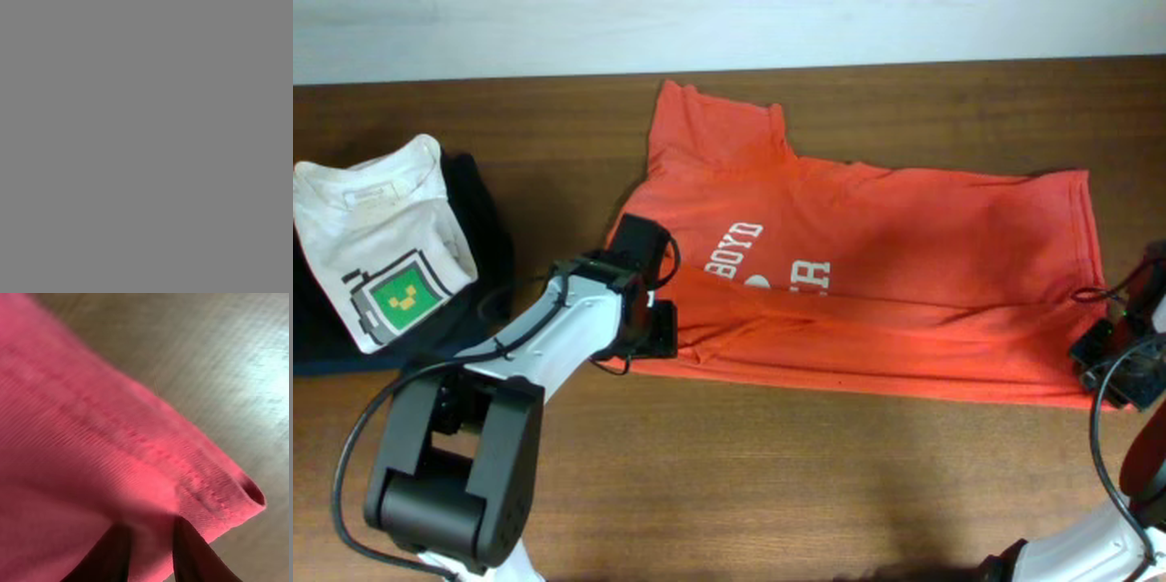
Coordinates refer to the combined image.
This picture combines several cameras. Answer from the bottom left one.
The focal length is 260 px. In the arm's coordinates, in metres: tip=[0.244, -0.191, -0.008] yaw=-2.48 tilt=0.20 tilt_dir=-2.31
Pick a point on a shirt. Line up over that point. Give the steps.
Shirt: pixel (17, 437)
Spot straight below the gripper: (150, 530)
Gap right in the picture ~ -0.040 m
Gap up in the picture ~ 0.039 m
Picture right, in the arm's axes = (cos(yaw), sin(yaw)) = (cos(-2.48), sin(-2.48)) = (-0.789, -0.614)
Picture up, in the arm's axes = (-sin(yaw), cos(yaw)) = (0.614, -0.789)
Move = gap right * picture right + gap up * picture up = -0.040 * (-0.789, -0.614) + 0.039 * (0.614, -0.789) = (0.056, -0.006) m
Target = tip + move = (0.244, -0.191) + (0.056, -0.006) = (0.300, -0.197) m
Distance to move = sqrt(0.056**2 + (-0.006)**2) = 0.056 m
Lined up before moving (within 0.02 m)? 0.056 >= 0.02, so no
